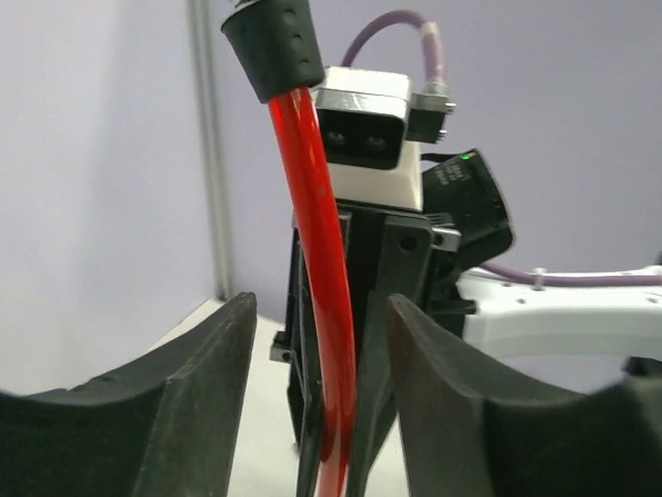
Query: is the surface at (57, 120) more distant from the lens than the surface at (327, 200)
True or false?
Result: True
Query: As seen in the photo, which lies farther from the camera: the surface at (14, 204) or the surface at (293, 415)?
Result: The surface at (14, 204)
Query: What is the distance between the camera and the surface at (409, 184)?
Result: 198 mm
Query: Compute the depth of the surface at (133, 127) in camera coordinates.
Result: 702 mm
Query: How far into the scene is the surface at (76, 36), counting from the camera?
Result: 578 mm
Query: Estimate, in the real 3D scene, the distance from the surface at (76, 36) to the surface at (14, 204).
Result: 241 mm
